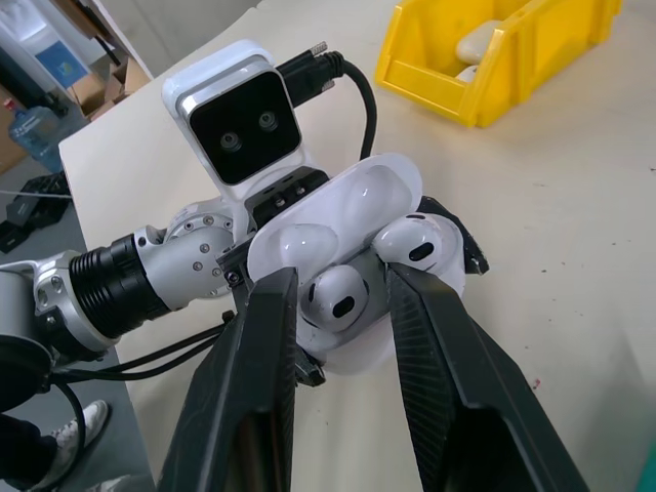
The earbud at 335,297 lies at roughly 4.2 inches from the camera.
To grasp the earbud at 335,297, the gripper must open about 0.7 inches.
